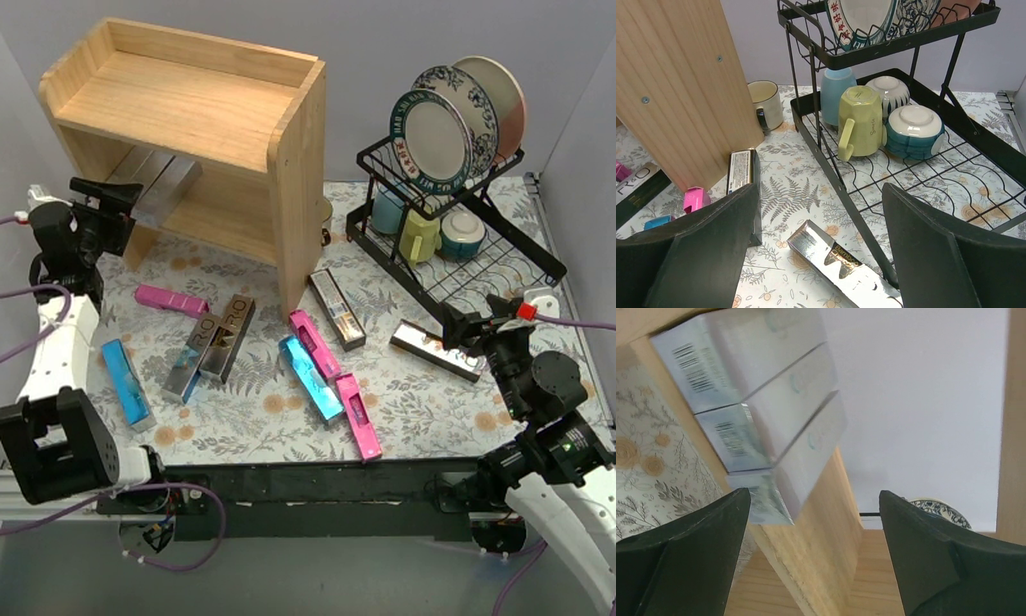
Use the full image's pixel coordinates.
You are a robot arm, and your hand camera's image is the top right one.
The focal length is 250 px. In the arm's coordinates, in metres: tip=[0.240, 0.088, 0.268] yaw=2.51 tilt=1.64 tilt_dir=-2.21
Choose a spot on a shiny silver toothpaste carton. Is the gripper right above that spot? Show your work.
Shiny silver toothpaste carton: at (840, 260)
Going straight down, the gripper lands at: (837, 303)
Gap right in the image ≈ 0.008 m
Gap up in the image ≈ 0.042 m
Image right, in the arm's axes = (cos(yaw), sin(yaw)) = (cos(2.51), sin(2.51)) = (-0.807, 0.590)
Image up, in the arm's axes = (-sin(yaw), cos(yaw)) = (-0.590, -0.807)
Move = gap right × image right + gap up × image up = 0.008 × (-0.807, 0.590) + 0.042 × (-0.590, -0.807) = (-0.031, -0.029) m
New position = tip + move = (0.240, 0.088) + (-0.031, -0.029) = (0.209, 0.059) m
Length of the move = √((-0.031)² + (-0.029)²) = 0.042 m
Lined up (within 0.02 m)? 0.042 ≥ 0.02, so no
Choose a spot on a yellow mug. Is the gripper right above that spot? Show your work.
Yellow mug: at (863, 119)
Going straight down, the gripper lands at: (837, 303)
Gap right in the image ≈ 0.057 m
Gap up in the image ≈ 0.244 m
Image right, in the arm's axes = (cos(yaw), sin(yaw)) = (cos(2.51), sin(2.51)) = (-0.807, 0.590)
Image up, in the arm's axes = (-sin(yaw), cos(yaw)) = (-0.590, -0.807)
Move = gap right × image right + gap up × image up = 0.057 × (-0.807, 0.590) + 0.244 × (-0.590, -0.807) = (-0.190, -0.163) m
New position = tip + move = (0.240, 0.088) + (-0.190, -0.163) = (0.050, -0.075) m
Length of the move = √((-0.190)² + (-0.163)²) = 0.250 m
Lined up (within 0.02 m)? 0.250 ≥ 0.02, so no
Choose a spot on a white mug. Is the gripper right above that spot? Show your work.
White mug: at (764, 102)
Going straight down, the gripper lands at: (837, 303)
Gap right in the image ≈ -0.132 m
Gap up in the image ≈ 0.351 m
Image right, in the arm's axes = (cos(yaw), sin(yaw)) = (cos(2.51), sin(2.51)) = (-0.807, 0.590)
Image up, in the arm's axes = (-sin(yaw), cos(yaw)) = (-0.590, -0.807)
Move = gap right × image right + gap up × image up = -0.132 × (-0.807, 0.590) + 0.351 × (-0.590, -0.807) = (-0.101, -0.361) m
New position = tip + move = (0.240, 0.088) + (-0.101, -0.361) = (0.139, -0.273) m
Length of the move = √((-0.101)² + (-0.361)²) = 0.375 m
Lined up (within 0.02 m)? 0.375 ≥ 0.02, so no
